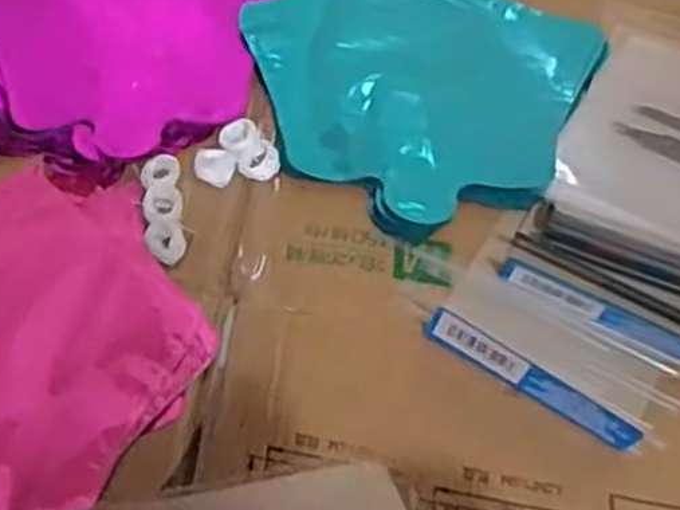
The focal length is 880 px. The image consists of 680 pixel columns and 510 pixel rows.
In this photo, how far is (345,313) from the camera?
20.95 inches

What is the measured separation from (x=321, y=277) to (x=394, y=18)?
23.3 cm

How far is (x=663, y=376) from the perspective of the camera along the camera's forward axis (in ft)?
1.750

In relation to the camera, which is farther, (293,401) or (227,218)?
(227,218)

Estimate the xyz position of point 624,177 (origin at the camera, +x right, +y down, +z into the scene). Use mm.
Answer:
(167, -48, 601)

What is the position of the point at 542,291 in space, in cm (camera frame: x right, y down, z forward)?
(10.9, 2.0, 54.7)

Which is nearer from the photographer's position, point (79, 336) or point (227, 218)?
point (79, 336)

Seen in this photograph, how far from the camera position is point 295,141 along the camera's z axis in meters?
0.591

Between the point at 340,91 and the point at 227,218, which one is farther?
the point at 340,91

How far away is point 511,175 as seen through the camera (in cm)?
59.0

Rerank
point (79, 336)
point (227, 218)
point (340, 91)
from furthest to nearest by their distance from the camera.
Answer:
point (340, 91) > point (227, 218) > point (79, 336)

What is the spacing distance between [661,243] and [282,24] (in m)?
0.284

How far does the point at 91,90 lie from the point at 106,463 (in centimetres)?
27.3

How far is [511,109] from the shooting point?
63.4 cm

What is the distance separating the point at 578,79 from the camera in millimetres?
654

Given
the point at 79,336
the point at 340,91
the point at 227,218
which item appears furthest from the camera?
the point at 340,91

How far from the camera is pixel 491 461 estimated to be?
50.3 cm

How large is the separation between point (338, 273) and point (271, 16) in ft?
0.708

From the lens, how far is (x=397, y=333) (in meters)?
0.529

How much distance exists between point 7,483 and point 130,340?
0.344ft

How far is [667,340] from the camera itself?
54.2 cm

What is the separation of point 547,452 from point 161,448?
203 mm

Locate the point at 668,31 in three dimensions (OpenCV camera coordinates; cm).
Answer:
(23.4, -16.8, 73.2)
